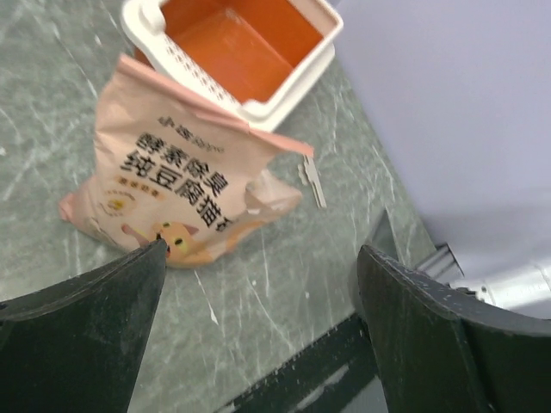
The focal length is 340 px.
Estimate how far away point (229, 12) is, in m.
0.744
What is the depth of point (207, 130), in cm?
30.3
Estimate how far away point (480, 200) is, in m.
0.776
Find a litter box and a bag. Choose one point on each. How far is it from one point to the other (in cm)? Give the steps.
Litter box: at (251, 55), depth: about 74.0 cm
Bag: at (181, 178), depth: about 36.2 cm
Difference across the image: about 31.0 cm
Depth difference = 74.0 - 36.2 = 37.8 cm
Straight-line distance = sqrt(difference across the image^2 + depth difference^2) = sqrt(31.0^2 + 37.8^2) = 48.9 cm
